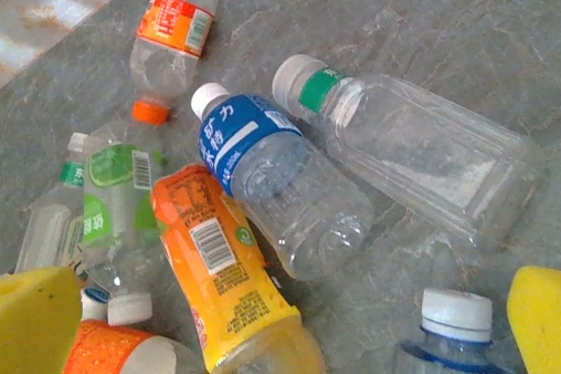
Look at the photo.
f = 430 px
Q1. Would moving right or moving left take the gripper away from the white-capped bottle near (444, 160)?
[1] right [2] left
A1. [2] left

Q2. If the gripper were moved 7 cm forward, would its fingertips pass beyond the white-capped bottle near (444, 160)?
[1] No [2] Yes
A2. [1] No

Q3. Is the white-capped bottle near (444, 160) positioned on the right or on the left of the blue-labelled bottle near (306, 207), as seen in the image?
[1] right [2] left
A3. [1] right

